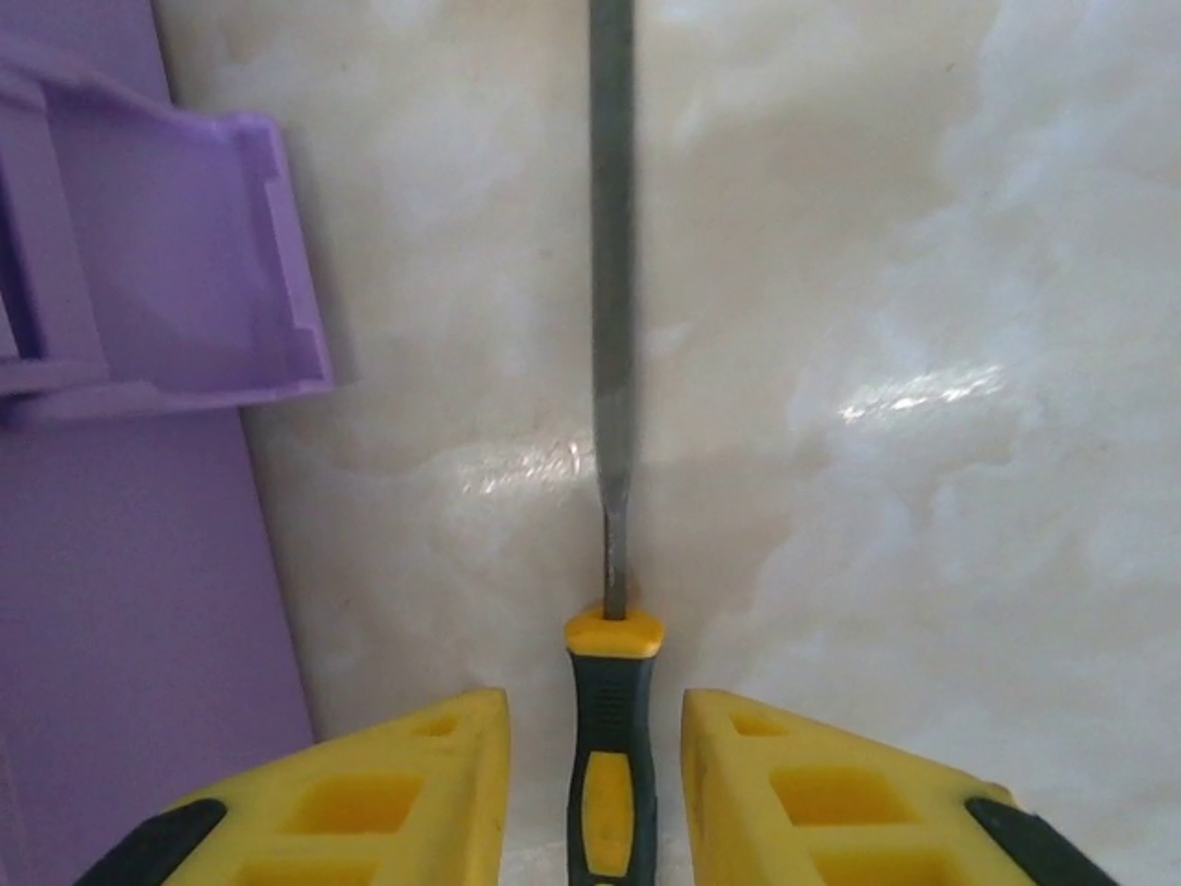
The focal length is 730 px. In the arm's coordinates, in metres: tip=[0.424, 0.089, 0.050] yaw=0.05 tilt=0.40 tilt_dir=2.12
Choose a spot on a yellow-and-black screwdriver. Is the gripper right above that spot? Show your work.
Yellow-and-black screwdriver: pixel (613, 739)
Where the gripper would land: (628, 643)
Gap right in the image ≈ -0.003 m
Gap up in the image ≈ -0.017 m
Image right, in the arm's axes = (cos(yaw), sin(yaw)) = (cos(0.05), sin(0.05)) = (0.999, 0.050)
Image up, in the arm's axes = (-sin(yaw), cos(yaw)) = (-0.050, 0.999)
Move = gap right × image right + gap up × image up = -0.003 × (0.999, 0.050) + (-0.017) × (-0.050, 0.999) = (-0.002, -0.017) m
Target = tip + move = (0.424, 0.089) + (-0.002, -0.017) = (0.422, 0.072) m
Distance to move = √((-0.002)² + (-0.017)²) = 0.017 m
Lined up (within 0.02 m)? 0.017 < 0.02, so yes
